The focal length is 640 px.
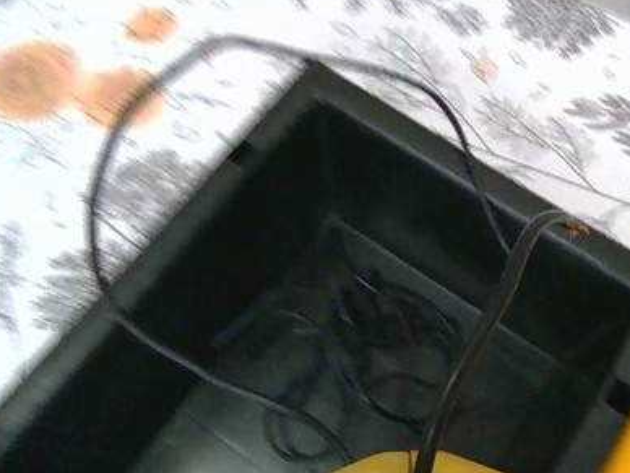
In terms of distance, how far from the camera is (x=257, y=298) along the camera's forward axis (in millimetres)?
220

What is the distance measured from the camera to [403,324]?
0.734 ft

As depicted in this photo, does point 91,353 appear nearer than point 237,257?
Yes

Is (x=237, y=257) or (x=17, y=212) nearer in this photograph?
(x=237, y=257)

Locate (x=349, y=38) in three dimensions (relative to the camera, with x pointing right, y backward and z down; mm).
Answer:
(16, -277, -86)

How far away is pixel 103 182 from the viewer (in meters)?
0.260

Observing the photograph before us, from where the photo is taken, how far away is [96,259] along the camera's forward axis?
0.810 feet

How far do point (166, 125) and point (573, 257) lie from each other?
0.176 metres

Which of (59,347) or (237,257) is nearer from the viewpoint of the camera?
(59,347)

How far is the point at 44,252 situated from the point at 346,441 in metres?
0.133

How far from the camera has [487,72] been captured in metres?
0.265

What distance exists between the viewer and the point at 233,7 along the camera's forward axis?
0.946 feet

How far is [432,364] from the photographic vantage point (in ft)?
0.713

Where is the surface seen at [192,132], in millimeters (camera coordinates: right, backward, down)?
(-49, -265, -42)

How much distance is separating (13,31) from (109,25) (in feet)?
0.133

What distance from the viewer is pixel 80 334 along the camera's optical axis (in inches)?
6.06

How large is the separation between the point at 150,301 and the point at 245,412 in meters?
0.073
